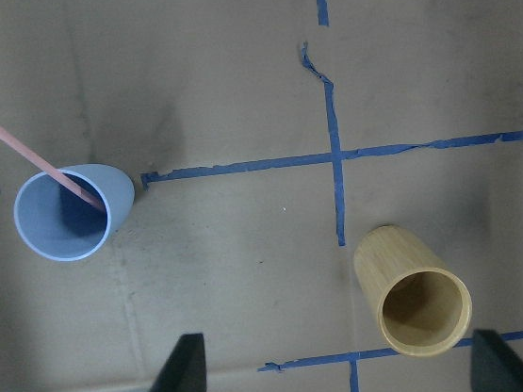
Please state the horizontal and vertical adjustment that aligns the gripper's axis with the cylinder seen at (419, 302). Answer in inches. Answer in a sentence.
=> Shift 4.2 in right and 3.5 in down.
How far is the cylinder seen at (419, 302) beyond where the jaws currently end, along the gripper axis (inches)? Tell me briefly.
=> About 11.0 in along the axis.
